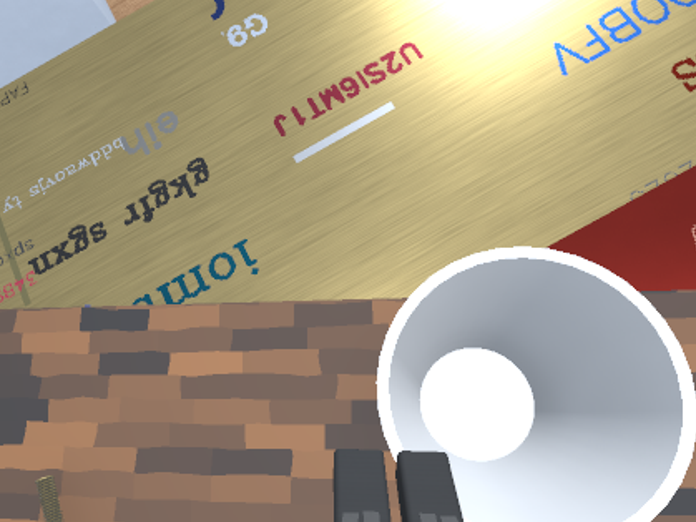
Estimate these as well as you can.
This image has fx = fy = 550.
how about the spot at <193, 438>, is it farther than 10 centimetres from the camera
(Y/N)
Y
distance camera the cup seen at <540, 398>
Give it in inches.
8.7 inches
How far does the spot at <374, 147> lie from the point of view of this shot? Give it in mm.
272 millimetres
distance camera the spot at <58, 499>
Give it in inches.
9.3 inches
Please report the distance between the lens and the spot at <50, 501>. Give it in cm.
22.7 centimetres
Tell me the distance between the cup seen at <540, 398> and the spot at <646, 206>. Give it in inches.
3.9 inches
